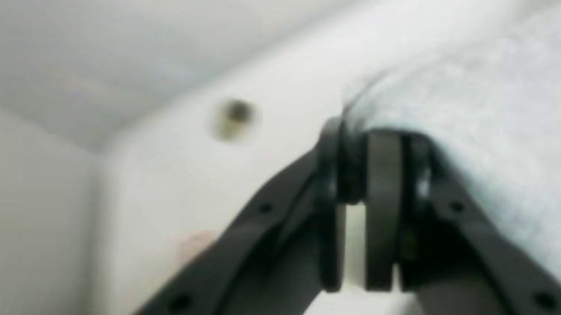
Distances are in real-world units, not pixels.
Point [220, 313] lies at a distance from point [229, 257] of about 12 millimeters.
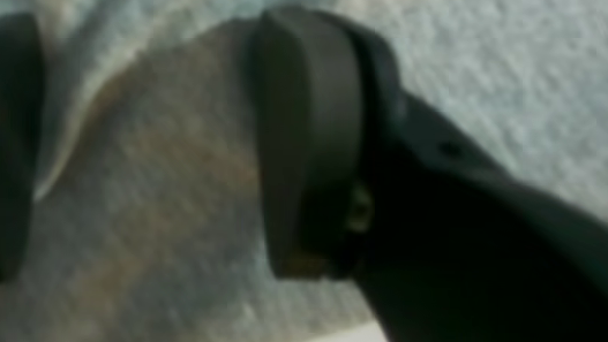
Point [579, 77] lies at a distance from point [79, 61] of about 99 millimeters.
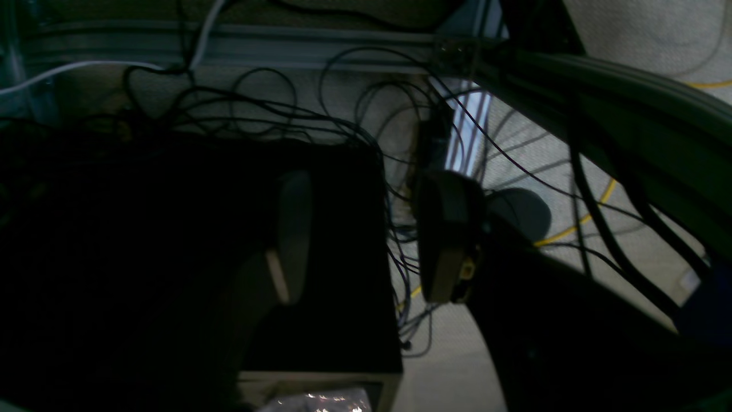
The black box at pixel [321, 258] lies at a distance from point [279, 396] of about 144 millimeters.
